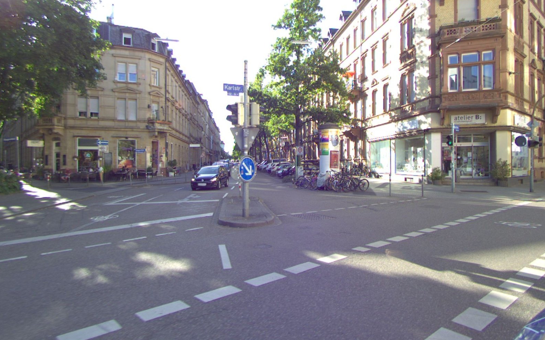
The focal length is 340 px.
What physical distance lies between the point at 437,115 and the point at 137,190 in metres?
19.2

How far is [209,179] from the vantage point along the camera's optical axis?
67.0ft

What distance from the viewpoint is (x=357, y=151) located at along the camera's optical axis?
36054 millimetres

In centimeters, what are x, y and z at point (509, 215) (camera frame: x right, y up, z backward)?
(651, -119, -972)

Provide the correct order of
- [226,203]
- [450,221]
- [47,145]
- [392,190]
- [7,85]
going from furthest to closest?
[47,145]
[7,85]
[392,190]
[226,203]
[450,221]

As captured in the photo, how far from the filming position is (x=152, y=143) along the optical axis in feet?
117

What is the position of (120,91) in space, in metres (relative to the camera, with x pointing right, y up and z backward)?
(-14.80, 7.36, -32.56)

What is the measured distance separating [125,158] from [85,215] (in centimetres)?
2947

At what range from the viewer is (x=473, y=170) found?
76.1 ft

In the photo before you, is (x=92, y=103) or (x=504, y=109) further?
(x=92, y=103)

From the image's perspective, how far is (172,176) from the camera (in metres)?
35.2

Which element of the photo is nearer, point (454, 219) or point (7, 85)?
point (454, 219)

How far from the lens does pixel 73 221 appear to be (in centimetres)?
928

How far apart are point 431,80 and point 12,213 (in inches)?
897

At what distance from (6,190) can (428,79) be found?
82.2 ft

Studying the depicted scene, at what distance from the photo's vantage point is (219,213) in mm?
9605

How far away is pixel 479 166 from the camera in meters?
22.5

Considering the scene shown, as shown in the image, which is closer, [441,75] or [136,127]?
[441,75]

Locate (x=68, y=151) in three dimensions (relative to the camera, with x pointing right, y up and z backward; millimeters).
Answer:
(-18860, 1661, -30876)

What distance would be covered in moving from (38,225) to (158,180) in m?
21.3

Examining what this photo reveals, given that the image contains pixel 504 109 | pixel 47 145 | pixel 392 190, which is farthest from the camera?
pixel 47 145

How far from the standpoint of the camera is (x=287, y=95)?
27302 mm

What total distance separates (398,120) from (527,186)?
9157 millimetres
